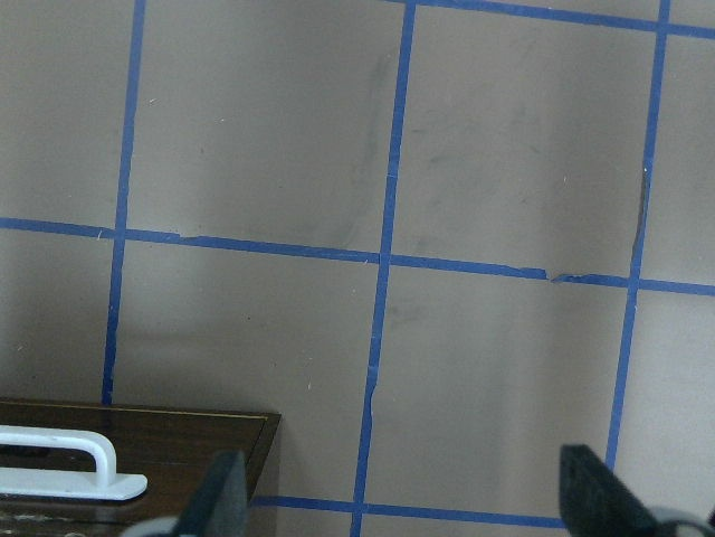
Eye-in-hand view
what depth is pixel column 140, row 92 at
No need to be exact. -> I'd say 47cm.
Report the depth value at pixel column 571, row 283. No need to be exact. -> Around 49cm.
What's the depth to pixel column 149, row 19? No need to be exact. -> 47cm from the camera.
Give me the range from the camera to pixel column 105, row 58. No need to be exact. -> I'd say 47cm.
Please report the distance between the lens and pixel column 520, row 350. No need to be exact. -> Depth: 49cm.
